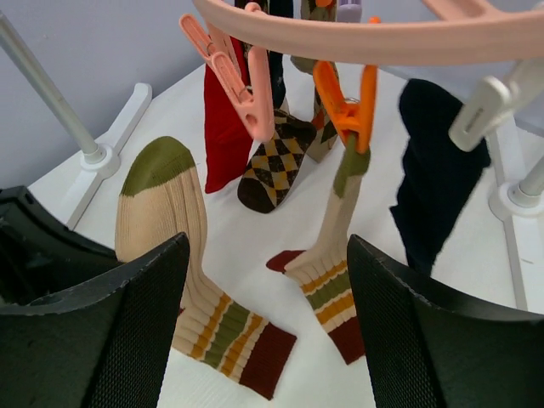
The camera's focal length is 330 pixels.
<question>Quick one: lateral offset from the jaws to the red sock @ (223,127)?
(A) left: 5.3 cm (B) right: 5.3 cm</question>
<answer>(A) left: 5.3 cm</answer>
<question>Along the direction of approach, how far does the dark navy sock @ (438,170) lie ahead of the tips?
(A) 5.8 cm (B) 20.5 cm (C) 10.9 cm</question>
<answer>(A) 5.8 cm</answer>
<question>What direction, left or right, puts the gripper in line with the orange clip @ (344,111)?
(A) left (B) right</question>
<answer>(B) right</answer>
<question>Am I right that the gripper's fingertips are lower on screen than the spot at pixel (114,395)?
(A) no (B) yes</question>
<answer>(A) no</answer>
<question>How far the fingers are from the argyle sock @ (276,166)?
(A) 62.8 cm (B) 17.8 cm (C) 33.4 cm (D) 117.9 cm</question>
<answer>(C) 33.4 cm</answer>
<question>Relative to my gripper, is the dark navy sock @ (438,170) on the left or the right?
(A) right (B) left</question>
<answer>(A) right</answer>
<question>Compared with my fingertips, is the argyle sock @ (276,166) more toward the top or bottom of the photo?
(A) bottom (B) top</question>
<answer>(B) top</answer>
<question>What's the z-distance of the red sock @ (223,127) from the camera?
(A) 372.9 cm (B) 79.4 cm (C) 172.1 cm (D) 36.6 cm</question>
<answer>(D) 36.6 cm</answer>
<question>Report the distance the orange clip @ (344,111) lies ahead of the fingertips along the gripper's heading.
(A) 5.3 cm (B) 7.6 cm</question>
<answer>(B) 7.6 cm</answer>
